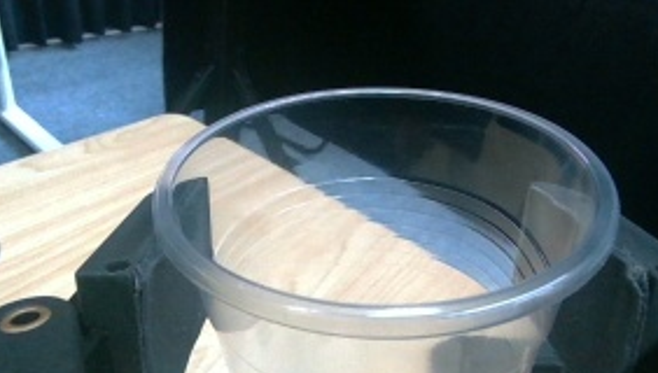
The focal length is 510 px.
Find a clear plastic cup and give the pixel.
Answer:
(386,210)

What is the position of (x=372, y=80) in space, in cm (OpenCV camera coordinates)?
(11.0, -27.2, 131.3)

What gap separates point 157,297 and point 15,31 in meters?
2.343

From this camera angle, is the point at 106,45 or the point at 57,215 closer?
the point at 57,215

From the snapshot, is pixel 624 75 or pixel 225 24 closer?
pixel 624 75

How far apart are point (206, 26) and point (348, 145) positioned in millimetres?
1314

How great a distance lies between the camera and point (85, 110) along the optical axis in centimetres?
169.1

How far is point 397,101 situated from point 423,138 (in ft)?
0.037

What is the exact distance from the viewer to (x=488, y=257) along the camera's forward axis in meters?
0.119

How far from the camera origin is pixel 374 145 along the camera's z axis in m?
0.132

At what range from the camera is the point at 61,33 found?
6.895 ft

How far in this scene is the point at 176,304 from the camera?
0.270ft

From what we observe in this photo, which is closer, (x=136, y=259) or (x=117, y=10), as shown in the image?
(x=136, y=259)

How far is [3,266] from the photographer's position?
1.043ft

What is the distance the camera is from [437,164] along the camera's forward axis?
0.127 m

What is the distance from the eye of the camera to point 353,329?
61 mm

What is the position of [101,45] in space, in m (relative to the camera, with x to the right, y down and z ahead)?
(-0.987, -0.611, 2.187)

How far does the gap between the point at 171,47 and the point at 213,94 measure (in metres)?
0.165
